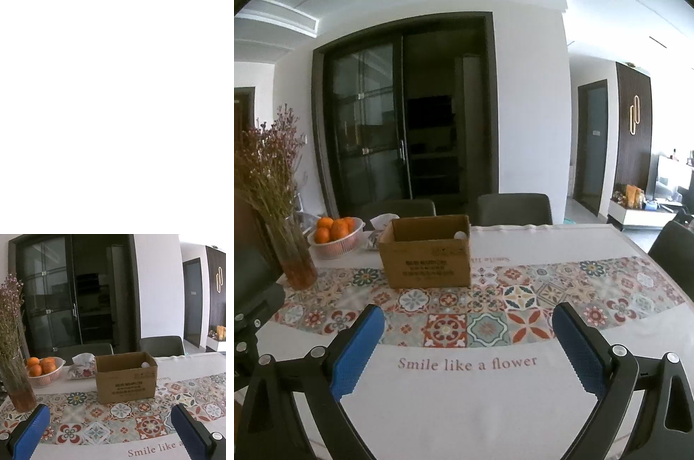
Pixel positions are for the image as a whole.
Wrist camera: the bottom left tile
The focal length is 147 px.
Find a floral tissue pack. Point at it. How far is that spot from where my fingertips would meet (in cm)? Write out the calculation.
Where the fingertips would meet: pixel (110, 402), depth ≈ 13.1 cm
Floral tissue pack: pixel (82, 368), depth ≈ 76.8 cm
Ahead = object depth - fingertip depth = 76.8 - 13.1 = 63.7 cm
Right of the fingertips ≈ -14.8 cm
Down from the fingertips ≈ -0.9 cm
Total distance = √(ahead² + right² + down²) = √(63.7² + (-14.8)² + (-0.9)²) = 65.4 cm
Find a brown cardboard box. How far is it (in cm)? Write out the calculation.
Pixel: (126, 382)
Edge pixels: (96, 381), (157, 374)
Size in the image = √((157 - 96)² + (381 - 374)²) = 61 px
Actual size ≈ 23.0 cm
Distance = focal length · actual size / size in the image = 147 · 23.0 / 61 = 55.4 cm
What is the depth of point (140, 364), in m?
0.675
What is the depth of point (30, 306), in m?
1.594
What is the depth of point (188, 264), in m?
2.620
